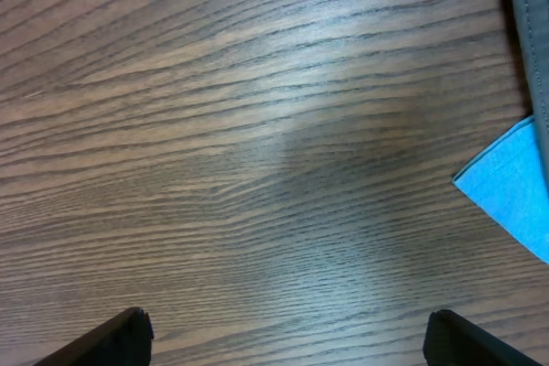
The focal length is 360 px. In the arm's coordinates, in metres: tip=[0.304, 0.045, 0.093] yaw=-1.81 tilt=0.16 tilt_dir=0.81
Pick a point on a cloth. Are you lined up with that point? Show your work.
Cloth: pixel (501, 180)
Spot straight below the gripper: (315, 197)
Offset right in the image ≈ 0.088 m
Offset up in the image ≈ 0.015 m
Image right, in the arm's axes = (cos(yaw), sin(yaw)) = (cos(-1.81), sin(-1.81)) = (-0.237, -0.972)
Image up, in the arm's axes = (-sin(yaw), cos(yaw)) = (0.972, -0.237)
Move = offset right × image right + offset up × image up = 0.088 × (-0.237, -0.972) + 0.015 × (0.972, -0.237) = (-0.006, -0.089) m
New position = tip + move = (0.304, 0.045) + (-0.006, -0.089) = (0.298, -0.044) m
Length of the move = √((-0.006)² + (-0.089)²) = 0.089 m
Lined up (within 0.02 m)? 0.089 ≥ 0.02, so no
